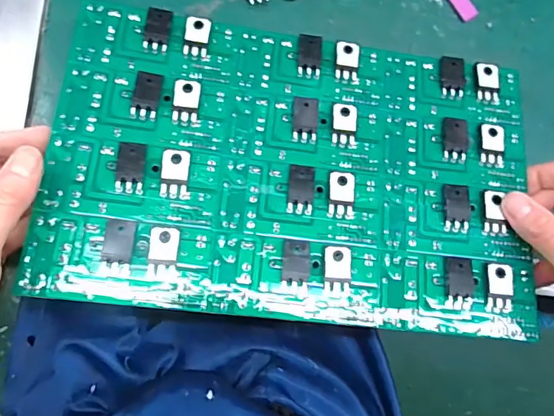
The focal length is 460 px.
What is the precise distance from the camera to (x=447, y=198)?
0.274m

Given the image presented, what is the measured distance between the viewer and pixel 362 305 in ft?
0.840

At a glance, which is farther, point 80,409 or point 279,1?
point 80,409

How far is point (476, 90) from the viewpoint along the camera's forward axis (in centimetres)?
29.9

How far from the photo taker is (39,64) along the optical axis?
293mm

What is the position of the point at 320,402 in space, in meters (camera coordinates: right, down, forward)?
(0.036, 0.160, 0.387)

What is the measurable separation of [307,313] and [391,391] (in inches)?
9.52

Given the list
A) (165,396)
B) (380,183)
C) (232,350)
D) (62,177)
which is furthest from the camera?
(232,350)

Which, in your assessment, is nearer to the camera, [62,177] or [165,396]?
[62,177]

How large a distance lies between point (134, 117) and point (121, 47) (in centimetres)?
4.8

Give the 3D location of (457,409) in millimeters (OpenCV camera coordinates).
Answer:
(424, 470, 1099)

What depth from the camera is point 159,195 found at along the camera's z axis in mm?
252

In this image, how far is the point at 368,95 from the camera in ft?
0.948

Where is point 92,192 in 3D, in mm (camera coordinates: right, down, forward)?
(-100, -9, 247)

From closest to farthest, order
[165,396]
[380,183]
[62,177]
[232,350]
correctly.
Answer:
[62,177]
[380,183]
[165,396]
[232,350]

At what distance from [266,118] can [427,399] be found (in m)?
1.026

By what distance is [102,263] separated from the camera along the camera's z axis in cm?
23.8

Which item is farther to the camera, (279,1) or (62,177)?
(279,1)

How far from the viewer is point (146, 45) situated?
27.1cm

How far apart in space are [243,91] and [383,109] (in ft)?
0.292

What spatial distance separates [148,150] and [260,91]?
77 mm

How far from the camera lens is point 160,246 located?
0.242m

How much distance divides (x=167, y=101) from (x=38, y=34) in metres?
0.109
